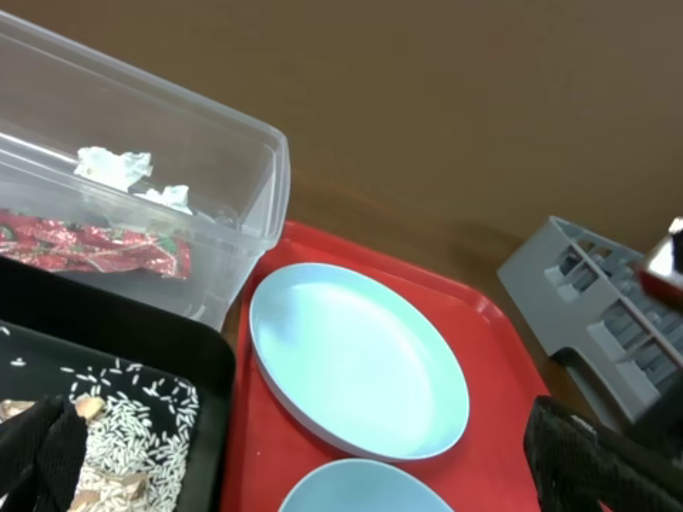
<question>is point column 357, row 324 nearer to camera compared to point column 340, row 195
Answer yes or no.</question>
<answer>Yes</answer>
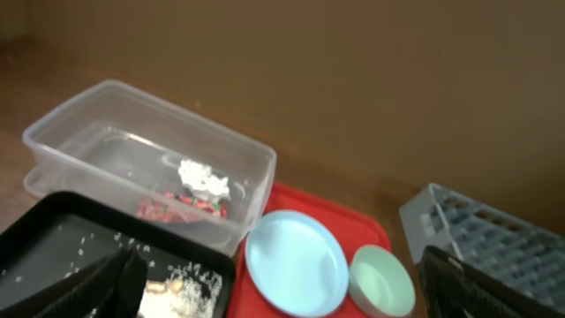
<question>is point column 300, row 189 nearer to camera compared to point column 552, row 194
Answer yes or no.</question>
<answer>Yes</answer>
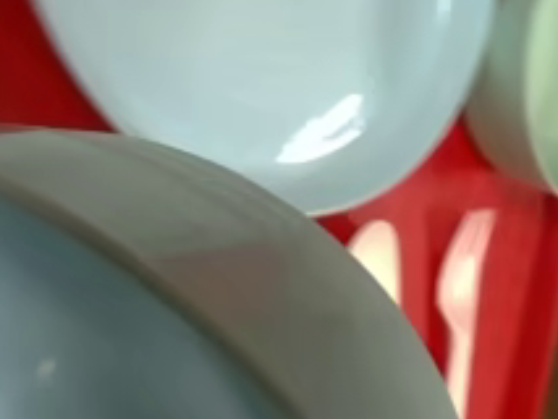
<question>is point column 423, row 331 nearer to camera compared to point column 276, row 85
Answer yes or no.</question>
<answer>No</answer>
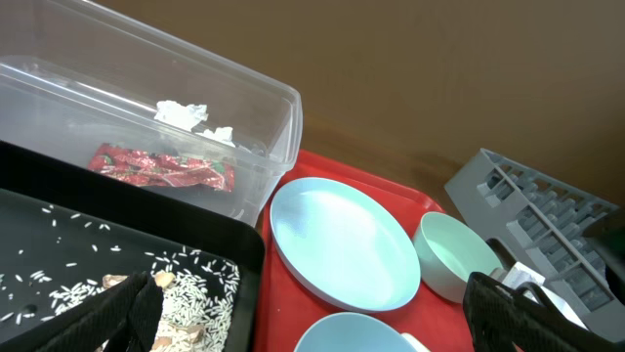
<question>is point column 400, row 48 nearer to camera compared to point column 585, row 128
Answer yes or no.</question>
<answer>Yes</answer>
